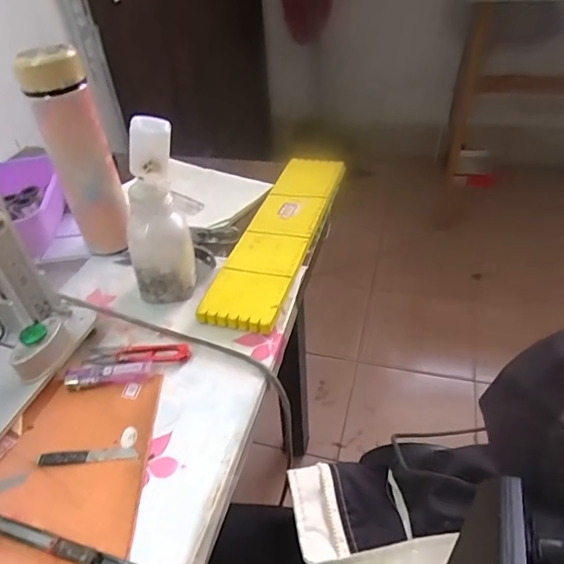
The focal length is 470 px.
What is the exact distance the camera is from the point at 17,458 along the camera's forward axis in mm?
361

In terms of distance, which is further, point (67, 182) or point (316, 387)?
point (316, 387)

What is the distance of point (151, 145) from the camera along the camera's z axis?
396mm

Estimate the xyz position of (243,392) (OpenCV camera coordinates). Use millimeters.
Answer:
(-34, 97, 403)

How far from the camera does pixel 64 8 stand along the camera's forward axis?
0.892 m

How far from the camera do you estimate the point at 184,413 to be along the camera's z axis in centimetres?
39.2

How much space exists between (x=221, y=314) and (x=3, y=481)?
22.4cm

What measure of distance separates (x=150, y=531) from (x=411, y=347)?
53.81 inches

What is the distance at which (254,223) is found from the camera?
1.873 ft

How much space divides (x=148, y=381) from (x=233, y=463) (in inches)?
4.43

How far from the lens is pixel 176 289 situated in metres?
0.491

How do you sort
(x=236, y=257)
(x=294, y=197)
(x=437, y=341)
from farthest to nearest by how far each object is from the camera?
1. (x=437, y=341)
2. (x=294, y=197)
3. (x=236, y=257)

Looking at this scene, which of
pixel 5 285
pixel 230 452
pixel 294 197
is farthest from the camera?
pixel 294 197

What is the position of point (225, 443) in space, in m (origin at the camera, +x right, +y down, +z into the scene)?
(-0.045, 0.129, 0.366)

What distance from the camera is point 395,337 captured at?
1.564 meters

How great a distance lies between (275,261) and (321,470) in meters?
0.222

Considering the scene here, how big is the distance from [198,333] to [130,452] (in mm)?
131

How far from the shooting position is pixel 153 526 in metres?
0.321

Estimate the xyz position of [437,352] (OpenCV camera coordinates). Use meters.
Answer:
(0.528, 0.240, 1.588)

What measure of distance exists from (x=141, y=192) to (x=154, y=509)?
0.887 ft

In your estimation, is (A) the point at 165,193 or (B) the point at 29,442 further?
(A) the point at 165,193

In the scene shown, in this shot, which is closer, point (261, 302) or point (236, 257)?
point (261, 302)

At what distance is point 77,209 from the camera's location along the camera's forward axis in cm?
53.2
